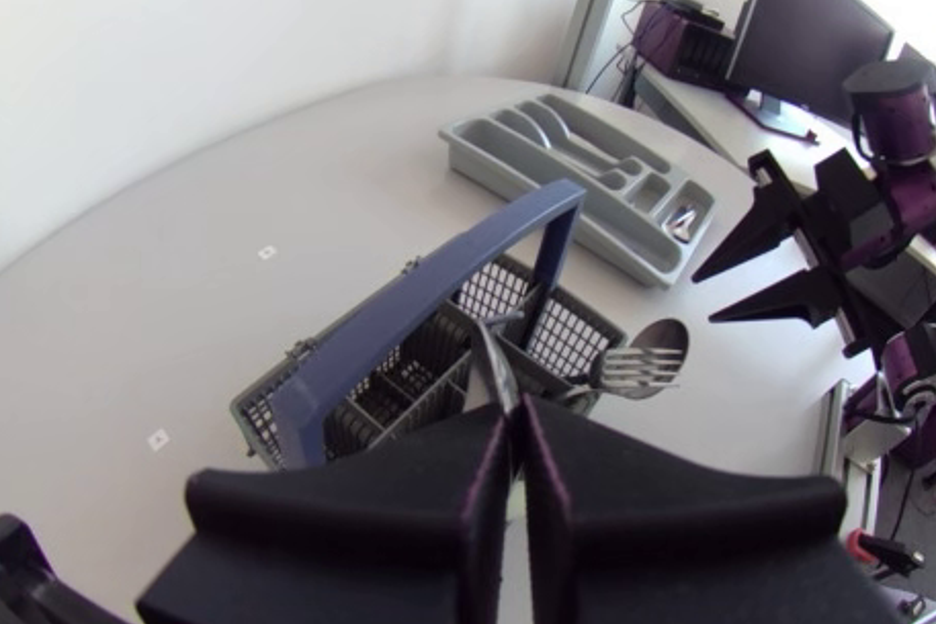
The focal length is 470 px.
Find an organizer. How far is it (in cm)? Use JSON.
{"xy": [637, 213], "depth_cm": 57.5}
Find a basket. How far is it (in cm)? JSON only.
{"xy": [381, 402], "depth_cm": 33.2}
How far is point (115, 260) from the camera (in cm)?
38.2
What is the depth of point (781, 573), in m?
0.04
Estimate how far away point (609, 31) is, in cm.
134.6
